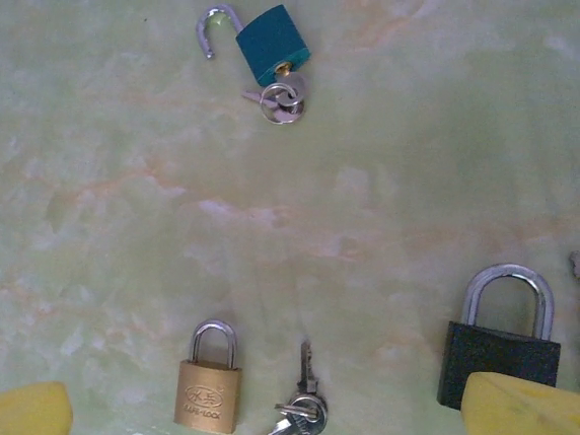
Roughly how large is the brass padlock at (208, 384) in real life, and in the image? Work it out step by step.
Actual size: about 4.3 cm
Opposite edges: (204, 430), (216, 320)
Size in pixels = sqrt((216 - 204)^2 + (430 - 320)^2) = 111 px
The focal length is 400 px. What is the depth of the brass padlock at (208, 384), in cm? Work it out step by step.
Depth = focal length * actual size / size in pixels = 400 * 4.3 / 111 = 15.5 cm
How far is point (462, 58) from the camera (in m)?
0.151
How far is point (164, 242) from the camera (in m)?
0.177
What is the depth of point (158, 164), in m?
0.183
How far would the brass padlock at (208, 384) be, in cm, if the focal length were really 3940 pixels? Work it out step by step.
Depth = focal length * actual size / size in pixels = 3940 * 4.3 / 111 = 152.6 cm
